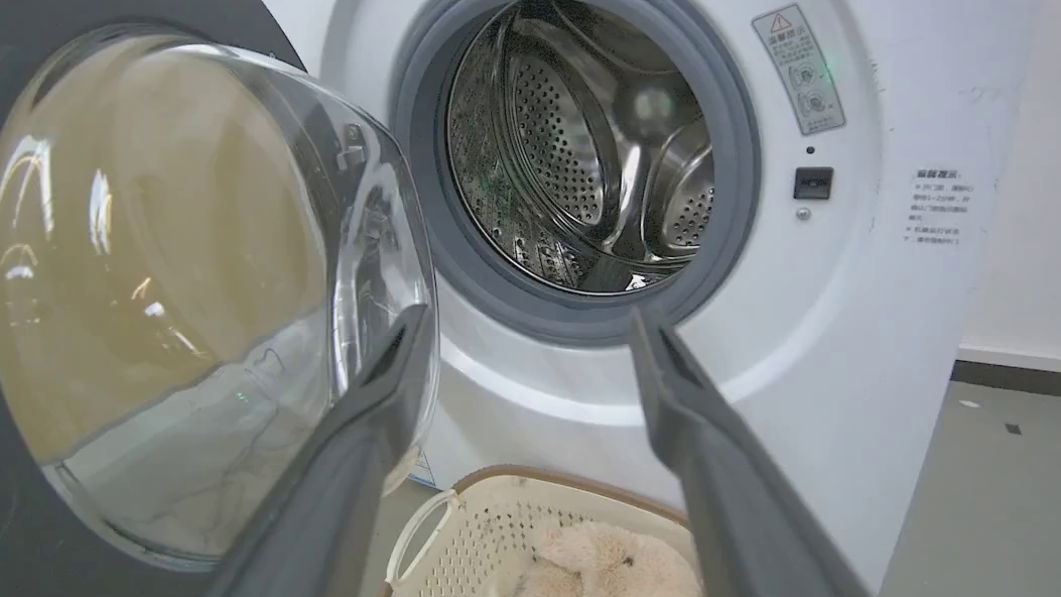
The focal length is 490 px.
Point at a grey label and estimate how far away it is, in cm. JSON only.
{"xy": [797, 70], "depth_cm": 31.1}
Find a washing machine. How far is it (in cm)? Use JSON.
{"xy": [846, 264], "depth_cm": 34.3}
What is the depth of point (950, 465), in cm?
67.9
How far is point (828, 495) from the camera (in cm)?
42.6
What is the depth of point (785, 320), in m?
0.390
